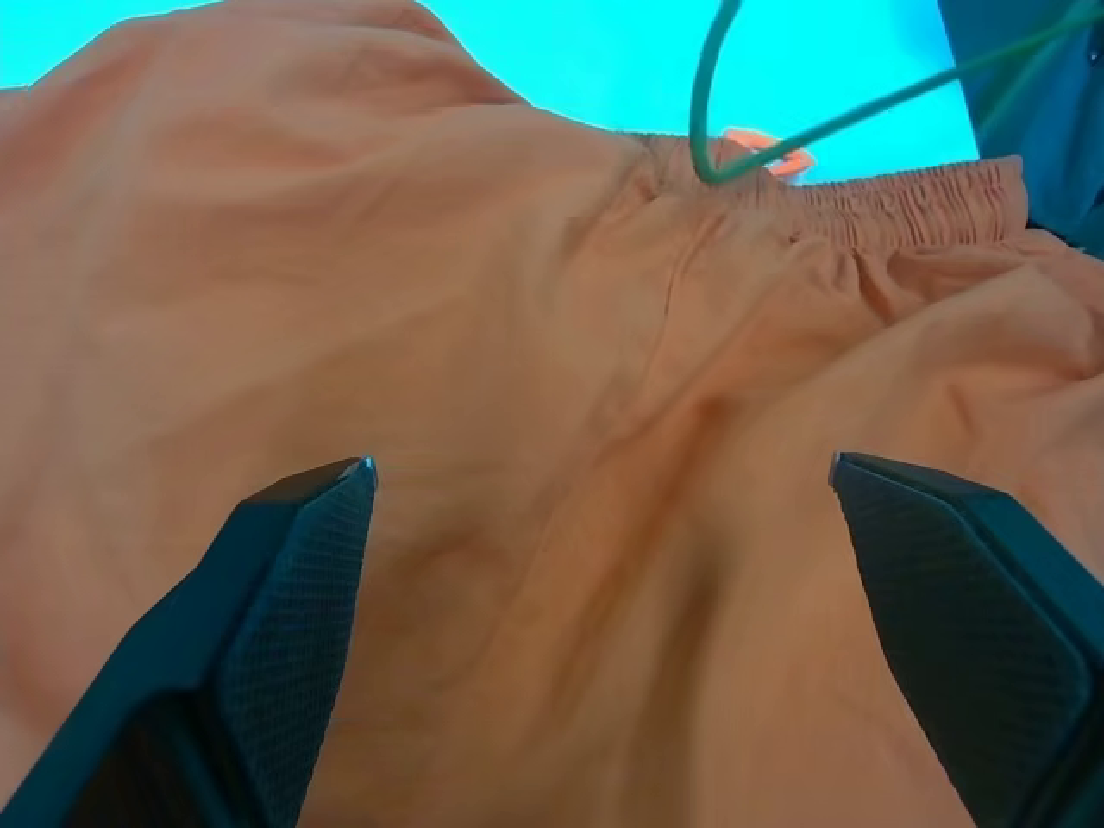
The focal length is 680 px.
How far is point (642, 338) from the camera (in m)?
0.180
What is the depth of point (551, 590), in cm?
14.7
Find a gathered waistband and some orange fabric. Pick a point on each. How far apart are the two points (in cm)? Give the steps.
Gathered waistband: pixel (956, 202), depth ≈ 20.9 cm
Orange fabric: pixel (297, 245), depth ≈ 16.7 cm
Gap in the image plane ≈ 19.0 cm
Depth gap = 20.9 − 16.7 = 4.2 cm
Distance = √(gap in the image plane² + depth gap²) = √(19.0² + 4.2²) = 19.5 cm
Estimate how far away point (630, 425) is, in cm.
16.8
